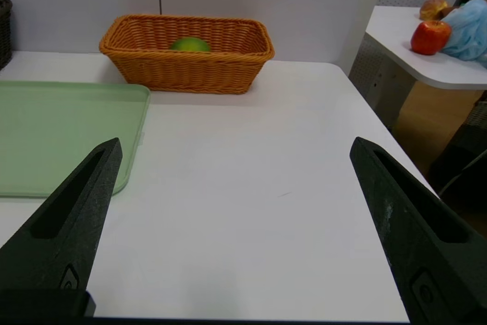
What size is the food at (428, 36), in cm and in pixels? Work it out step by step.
Physical size ≈ 7.5 cm
Edges: (415, 30), (445, 44)
Apparent size = √((445 − 415)² + (44 − 30)²) = 33 px
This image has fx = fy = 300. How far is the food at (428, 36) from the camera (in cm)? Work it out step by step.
Depth = focal length × physical size ÷ apparent size = 300 × 7.5 ÷ 33 = 68.2 cm
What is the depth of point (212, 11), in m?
0.620
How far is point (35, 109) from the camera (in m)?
0.491
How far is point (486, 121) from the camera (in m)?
1.196
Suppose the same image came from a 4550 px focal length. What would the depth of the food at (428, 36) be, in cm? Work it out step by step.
Depth = focal length × physical size ÷ apparent size = 4550 × 7.5 ÷ 33 = 1034.1 cm
